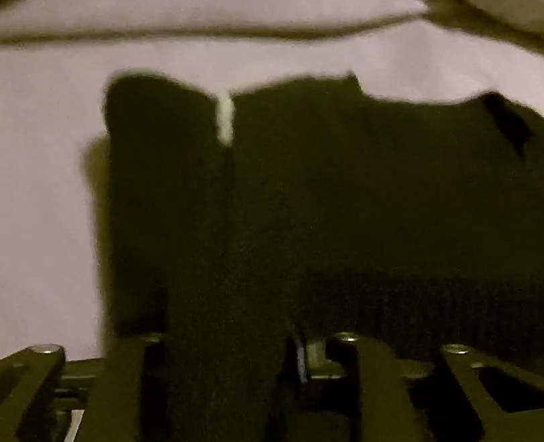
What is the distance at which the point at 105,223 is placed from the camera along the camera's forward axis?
8.43 inches

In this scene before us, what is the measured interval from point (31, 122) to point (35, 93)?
0.081 feet

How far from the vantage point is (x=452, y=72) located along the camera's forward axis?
41.2cm

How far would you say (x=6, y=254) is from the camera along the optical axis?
188 millimetres

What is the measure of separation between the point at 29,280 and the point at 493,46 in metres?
0.50

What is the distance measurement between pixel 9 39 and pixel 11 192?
129mm

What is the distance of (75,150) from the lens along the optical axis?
234 mm

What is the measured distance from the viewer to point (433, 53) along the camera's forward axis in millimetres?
426

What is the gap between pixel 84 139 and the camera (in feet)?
0.79

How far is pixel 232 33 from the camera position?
0.35m

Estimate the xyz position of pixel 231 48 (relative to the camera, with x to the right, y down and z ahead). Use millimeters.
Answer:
(-28, -120, 332)

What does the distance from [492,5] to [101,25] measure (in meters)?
0.41

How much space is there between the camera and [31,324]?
0.570ft

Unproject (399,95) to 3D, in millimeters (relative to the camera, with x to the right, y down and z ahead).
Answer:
(98, -95, 365)

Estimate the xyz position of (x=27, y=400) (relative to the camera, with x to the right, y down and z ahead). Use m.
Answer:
(-0.040, 0.031, 0.072)

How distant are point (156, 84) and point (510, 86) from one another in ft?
1.21

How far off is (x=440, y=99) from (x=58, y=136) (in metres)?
0.28

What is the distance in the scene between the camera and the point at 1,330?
6.63 inches
